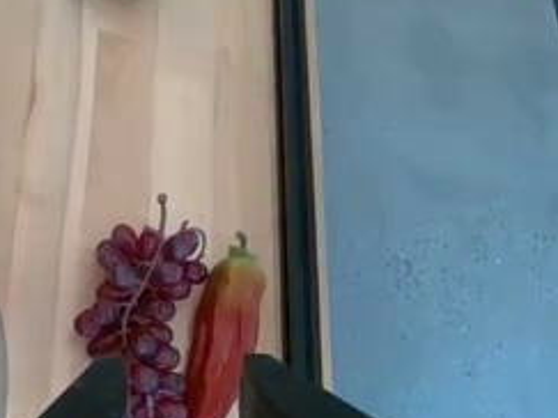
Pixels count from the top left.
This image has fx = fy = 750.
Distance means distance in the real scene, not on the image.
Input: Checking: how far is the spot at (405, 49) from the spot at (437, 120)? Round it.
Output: 0.2 metres
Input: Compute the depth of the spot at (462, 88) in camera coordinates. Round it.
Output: 1.9 metres
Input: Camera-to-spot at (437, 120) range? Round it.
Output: 1.9 metres
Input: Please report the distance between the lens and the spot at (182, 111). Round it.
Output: 0.6 metres
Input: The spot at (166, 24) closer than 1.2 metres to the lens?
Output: yep
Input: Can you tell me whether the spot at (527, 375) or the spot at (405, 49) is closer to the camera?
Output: the spot at (527, 375)
